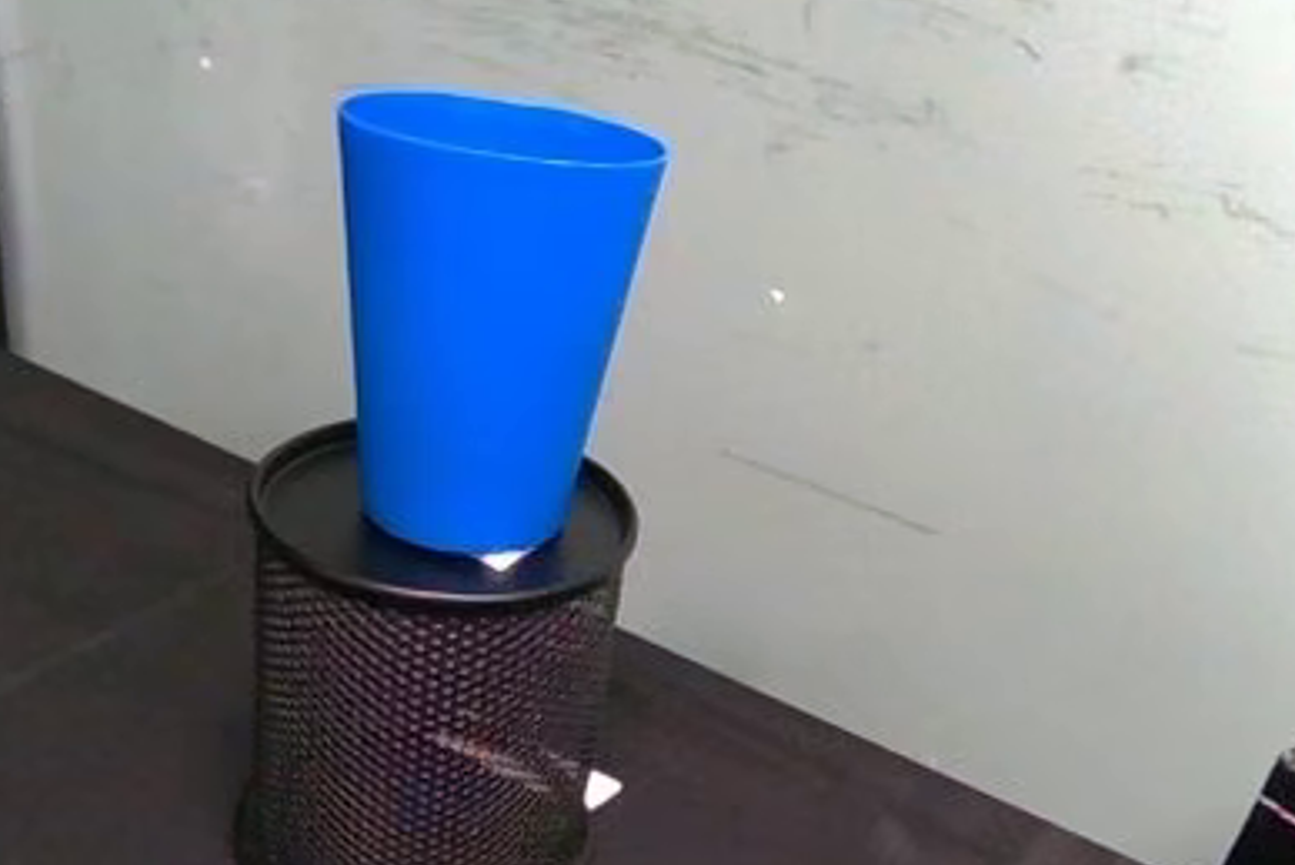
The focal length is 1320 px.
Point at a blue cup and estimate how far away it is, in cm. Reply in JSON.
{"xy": [498, 215], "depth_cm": 22.6}
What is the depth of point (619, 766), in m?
0.37
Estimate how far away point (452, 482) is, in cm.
25.8
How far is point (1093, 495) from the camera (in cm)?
59.6
